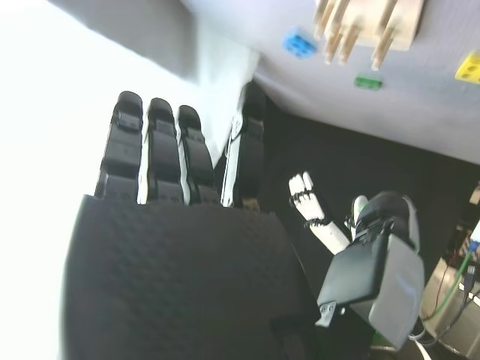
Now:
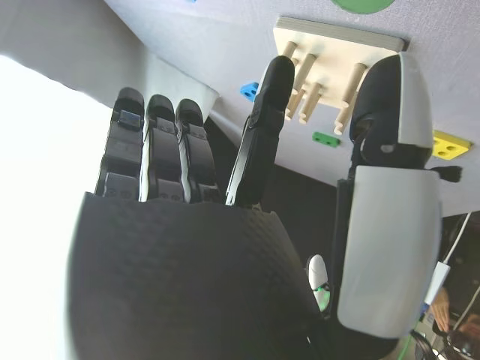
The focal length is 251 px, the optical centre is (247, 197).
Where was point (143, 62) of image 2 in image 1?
[194, 32]
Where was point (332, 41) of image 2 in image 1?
out of view
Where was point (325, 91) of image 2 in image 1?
[360, 31]
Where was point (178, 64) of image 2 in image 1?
[225, 29]
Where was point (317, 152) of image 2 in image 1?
[360, 101]
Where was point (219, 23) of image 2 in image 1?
out of view
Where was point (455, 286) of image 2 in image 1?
out of view
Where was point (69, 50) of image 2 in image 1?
[137, 30]
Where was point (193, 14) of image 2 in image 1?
out of view
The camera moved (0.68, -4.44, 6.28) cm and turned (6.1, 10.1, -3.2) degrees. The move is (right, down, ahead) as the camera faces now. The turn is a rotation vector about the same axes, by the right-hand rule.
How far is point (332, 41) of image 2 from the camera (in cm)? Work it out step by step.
Match in image 1: out of view, so can't triangulate
Depth ≈ 20.5 cm
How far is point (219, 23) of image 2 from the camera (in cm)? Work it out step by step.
Match in image 1: out of view, so can't triangulate
Depth ≈ 26.5 cm
